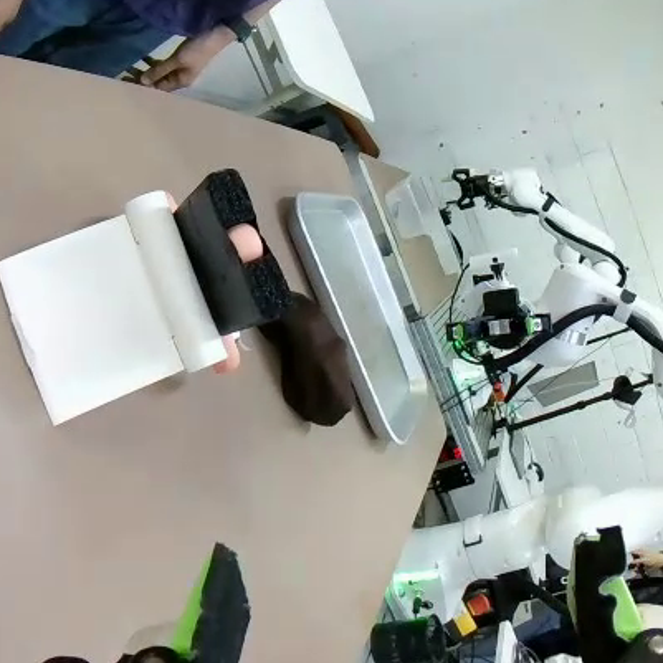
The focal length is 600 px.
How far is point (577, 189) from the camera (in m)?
3.448
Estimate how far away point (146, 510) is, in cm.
36.6
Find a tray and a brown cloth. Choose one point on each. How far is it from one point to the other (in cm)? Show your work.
Tray: at (331, 232), depth ≈ 89.1 cm
Brown cloth: at (316, 377), depth ≈ 58.6 cm
Gap in the image plane ≈ 20.9 cm
Depth gap = 89.1 − 58.6 = 30.5 cm
Total distance = √(gap in the image plane² + depth gap²) = √(20.9² + 30.5²) = 37.0 cm
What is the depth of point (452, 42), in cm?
342.4
